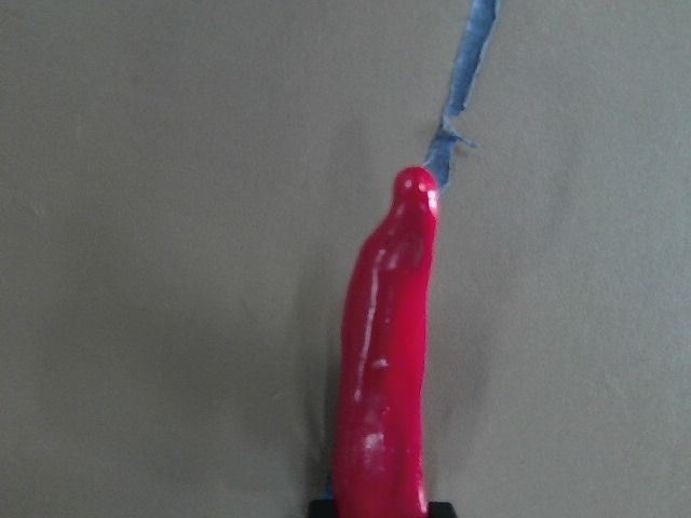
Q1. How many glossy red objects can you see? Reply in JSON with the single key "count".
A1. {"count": 1}

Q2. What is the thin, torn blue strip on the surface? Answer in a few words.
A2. It looks like blue tape

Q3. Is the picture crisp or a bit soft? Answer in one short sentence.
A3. The picture is a bit soft and grainy.

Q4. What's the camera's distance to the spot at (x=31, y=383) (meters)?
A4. 0.155 meters

